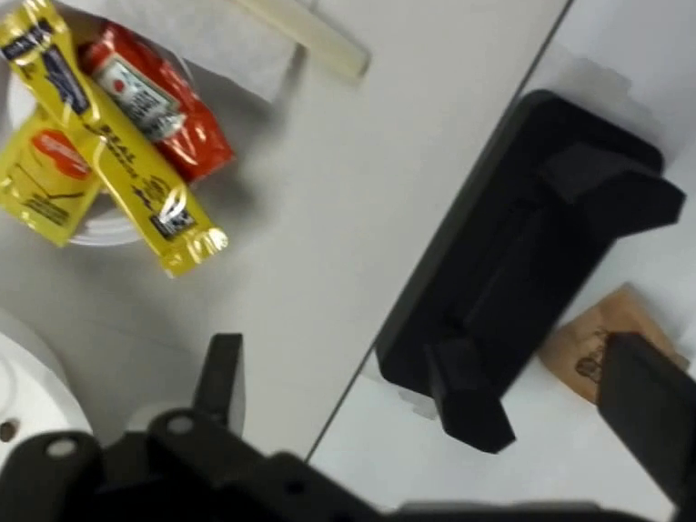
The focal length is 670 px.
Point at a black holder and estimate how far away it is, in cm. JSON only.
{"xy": [506, 279], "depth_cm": 27.2}
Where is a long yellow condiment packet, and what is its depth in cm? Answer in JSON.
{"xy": [128, 160], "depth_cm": 24.6}
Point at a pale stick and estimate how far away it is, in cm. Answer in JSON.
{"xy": [269, 5], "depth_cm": 23.6}
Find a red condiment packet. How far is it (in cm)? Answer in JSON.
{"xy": [187, 127], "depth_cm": 24.4}
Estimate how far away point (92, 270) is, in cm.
28.9
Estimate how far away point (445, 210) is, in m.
0.28
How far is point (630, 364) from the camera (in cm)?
14.6
